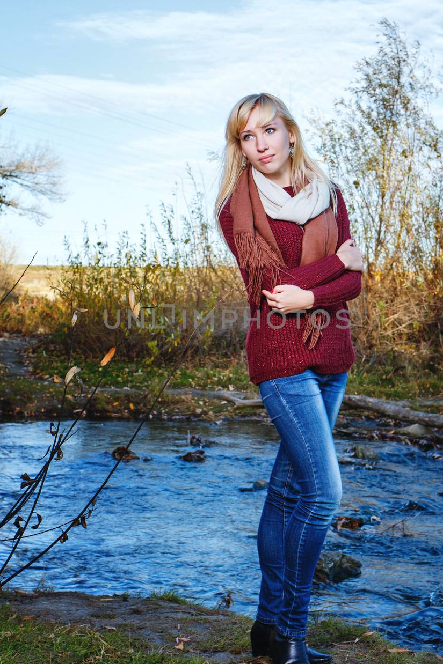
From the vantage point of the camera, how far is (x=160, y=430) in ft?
27.3

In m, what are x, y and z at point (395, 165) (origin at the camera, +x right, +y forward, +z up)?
(2.56, 11.28, 2.46)

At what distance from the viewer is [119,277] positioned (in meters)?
11.3

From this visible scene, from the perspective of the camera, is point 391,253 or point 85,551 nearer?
point 85,551

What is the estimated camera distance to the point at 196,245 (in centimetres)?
1173

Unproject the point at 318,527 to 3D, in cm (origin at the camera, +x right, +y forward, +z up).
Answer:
(33, 262, -66)

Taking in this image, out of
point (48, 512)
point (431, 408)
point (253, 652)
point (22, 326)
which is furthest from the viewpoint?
point (22, 326)

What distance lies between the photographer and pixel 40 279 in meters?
25.7

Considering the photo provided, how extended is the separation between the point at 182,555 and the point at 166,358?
676cm

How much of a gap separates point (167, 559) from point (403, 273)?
743cm

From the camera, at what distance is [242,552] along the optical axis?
15.3ft

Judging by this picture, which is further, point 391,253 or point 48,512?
point 391,253

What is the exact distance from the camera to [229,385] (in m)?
10.2

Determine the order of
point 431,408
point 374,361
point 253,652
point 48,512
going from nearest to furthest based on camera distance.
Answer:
point 253,652, point 48,512, point 431,408, point 374,361

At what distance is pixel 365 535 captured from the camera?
512 cm

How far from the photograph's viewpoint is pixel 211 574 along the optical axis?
14.2ft

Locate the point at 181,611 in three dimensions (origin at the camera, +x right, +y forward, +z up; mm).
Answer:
(-181, 3539, -1274)

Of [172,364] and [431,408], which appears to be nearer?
[431,408]

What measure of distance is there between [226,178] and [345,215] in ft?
1.55

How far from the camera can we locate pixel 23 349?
12721mm

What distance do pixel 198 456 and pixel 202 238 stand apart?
5398 millimetres

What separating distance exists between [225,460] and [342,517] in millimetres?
1810

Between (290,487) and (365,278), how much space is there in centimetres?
837
